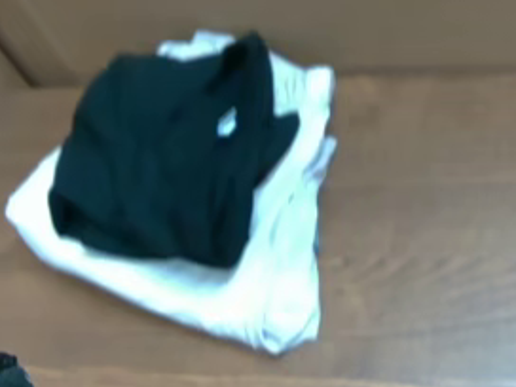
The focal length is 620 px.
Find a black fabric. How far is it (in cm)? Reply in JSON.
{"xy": [156, 179], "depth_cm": 55.6}
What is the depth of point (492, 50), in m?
0.71
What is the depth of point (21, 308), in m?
0.62
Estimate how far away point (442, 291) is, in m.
0.58
